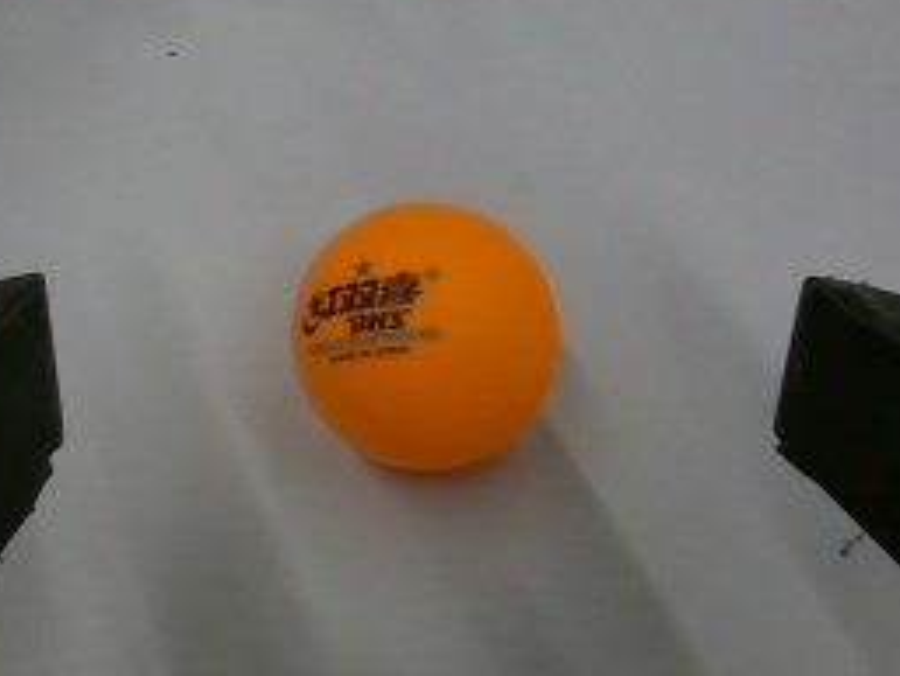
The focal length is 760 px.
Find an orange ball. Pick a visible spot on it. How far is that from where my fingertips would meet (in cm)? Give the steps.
Where the fingertips would meet: pixel (412, 299), depth ~ 11.2 cm
Orange ball: pixel (421, 309), depth ~ 9.6 cm
Forward = object depth - fingertip depth = 9.6 - 11.2 = -1.6 cm
Right of the fingertips ~ 0.0 cm
Down from the fingertips ~ 0.0 cm
Straight-line distance = sqrt(forward**2 + right**2 + down**2) = sqrt((-1.6)**2 + 0.0**2 + 0.0**2) = 1.6 cm
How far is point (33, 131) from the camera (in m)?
0.15
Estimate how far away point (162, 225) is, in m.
0.14
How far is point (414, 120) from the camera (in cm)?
15.9
